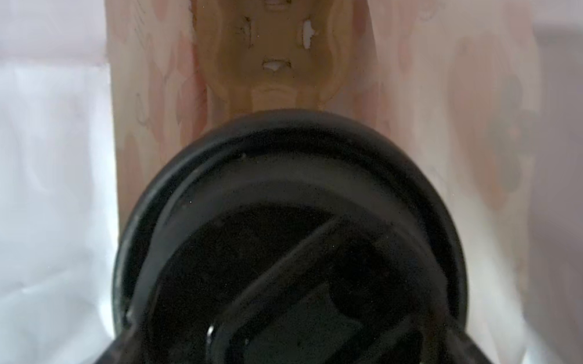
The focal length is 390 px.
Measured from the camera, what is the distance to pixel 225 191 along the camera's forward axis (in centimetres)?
8.2

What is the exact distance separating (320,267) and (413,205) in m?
0.027

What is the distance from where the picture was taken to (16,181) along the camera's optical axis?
0.289ft

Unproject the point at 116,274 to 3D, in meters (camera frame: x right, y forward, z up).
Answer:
(-0.041, 0.096, -0.019)

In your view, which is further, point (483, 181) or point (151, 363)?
point (483, 181)

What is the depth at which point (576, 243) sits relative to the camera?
0.314ft

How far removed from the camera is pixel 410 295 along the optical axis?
8.5 cm

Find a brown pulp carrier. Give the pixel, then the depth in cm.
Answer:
(274, 27), 28.5 cm

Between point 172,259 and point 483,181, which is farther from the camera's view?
point 483,181

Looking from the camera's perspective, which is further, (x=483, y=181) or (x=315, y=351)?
(x=483, y=181)

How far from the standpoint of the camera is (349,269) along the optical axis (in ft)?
0.283

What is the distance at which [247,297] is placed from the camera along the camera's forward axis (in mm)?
88

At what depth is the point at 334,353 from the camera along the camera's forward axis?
91 millimetres

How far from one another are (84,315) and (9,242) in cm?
2.7

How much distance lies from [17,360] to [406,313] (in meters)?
0.087

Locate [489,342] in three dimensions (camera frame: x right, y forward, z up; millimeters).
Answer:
(64, 139, -47)

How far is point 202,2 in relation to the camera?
0.814 feet

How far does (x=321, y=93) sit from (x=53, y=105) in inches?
7.77
